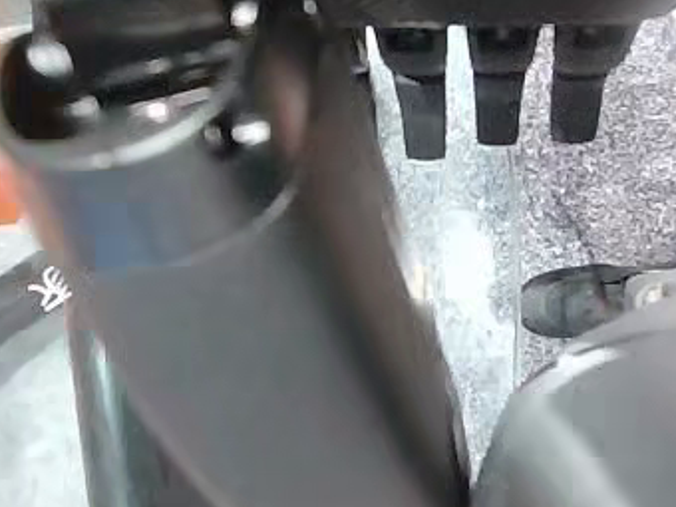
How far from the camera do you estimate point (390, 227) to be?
0.073 m

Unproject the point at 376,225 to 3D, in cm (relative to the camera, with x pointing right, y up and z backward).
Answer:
(0.4, 0.3, -6.9)

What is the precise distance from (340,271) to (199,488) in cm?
3.8

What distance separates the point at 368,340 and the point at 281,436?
0.62 inches

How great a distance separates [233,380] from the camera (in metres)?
0.069

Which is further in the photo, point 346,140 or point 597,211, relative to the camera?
point 597,211

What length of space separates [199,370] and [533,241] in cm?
56.8

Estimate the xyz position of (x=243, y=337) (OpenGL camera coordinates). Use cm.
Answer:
(-0.9, -0.8, -6.5)

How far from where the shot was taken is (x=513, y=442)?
0.374ft

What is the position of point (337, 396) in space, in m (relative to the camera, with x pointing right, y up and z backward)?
(0.000, -0.016, -0.073)

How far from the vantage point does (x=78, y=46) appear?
5.8 centimetres

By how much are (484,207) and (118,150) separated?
58.7cm

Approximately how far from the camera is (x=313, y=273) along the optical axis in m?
0.062

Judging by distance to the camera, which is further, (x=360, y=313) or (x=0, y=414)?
(x=0, y=414)

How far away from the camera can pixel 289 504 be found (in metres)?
0.082

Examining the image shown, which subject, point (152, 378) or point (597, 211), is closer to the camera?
point (152, 378)

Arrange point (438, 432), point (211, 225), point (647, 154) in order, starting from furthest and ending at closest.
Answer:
point (647, 154) → point (438, 432) → point (211, 225)

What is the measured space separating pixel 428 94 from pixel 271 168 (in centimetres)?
9.8

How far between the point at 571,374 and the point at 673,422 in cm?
2.3

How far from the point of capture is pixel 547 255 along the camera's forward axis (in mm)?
588

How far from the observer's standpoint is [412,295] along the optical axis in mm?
80

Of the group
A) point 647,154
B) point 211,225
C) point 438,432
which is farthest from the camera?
point 647,154

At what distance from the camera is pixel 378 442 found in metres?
0.079
